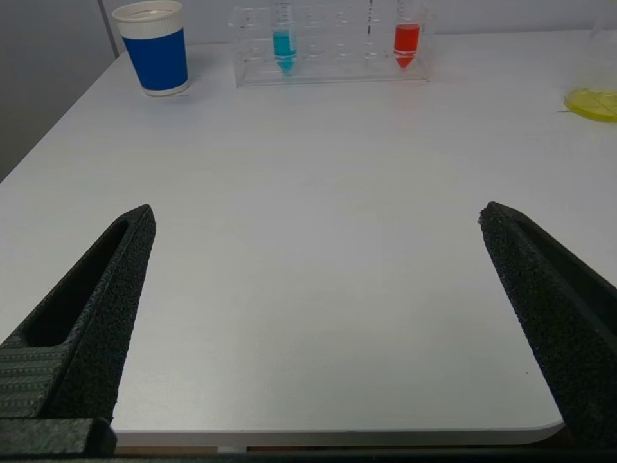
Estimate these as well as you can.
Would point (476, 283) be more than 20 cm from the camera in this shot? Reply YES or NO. YES
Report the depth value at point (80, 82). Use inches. 29.1
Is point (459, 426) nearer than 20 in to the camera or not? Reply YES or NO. YES
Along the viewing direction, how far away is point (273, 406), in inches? 8.3
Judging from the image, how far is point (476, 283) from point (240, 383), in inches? 6.3
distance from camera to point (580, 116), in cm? 42.3
